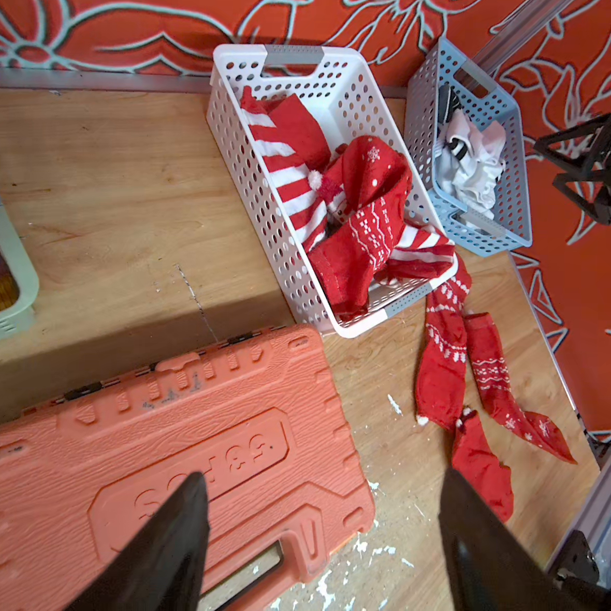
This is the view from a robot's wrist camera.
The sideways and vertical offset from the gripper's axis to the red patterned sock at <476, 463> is 8 inches right and 12 inches down.
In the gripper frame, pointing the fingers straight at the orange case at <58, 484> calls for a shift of 7 inches left and 5 inches down.
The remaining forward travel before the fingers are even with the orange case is 3 inches.
